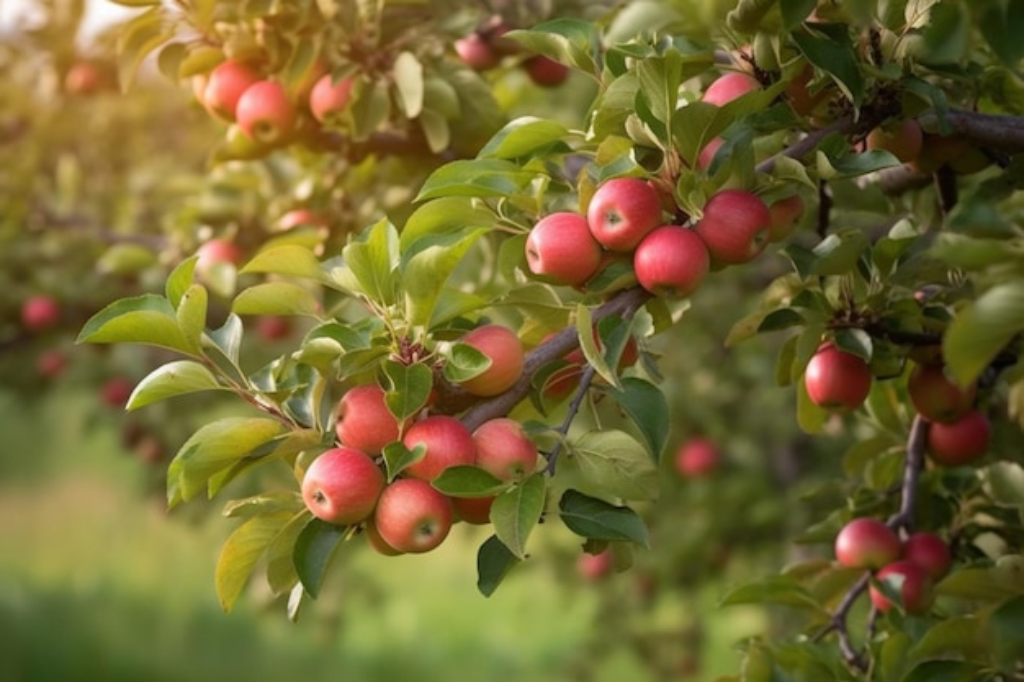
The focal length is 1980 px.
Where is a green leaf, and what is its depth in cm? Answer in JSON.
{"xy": [216, 452], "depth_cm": 161.3}
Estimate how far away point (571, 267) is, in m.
1.70
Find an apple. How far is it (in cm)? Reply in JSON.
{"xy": [342, 486], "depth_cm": 156.5}
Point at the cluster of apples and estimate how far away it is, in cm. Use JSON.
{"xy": [442, 450], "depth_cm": 157.4}
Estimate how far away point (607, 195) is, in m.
1.67
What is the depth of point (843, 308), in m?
1.90
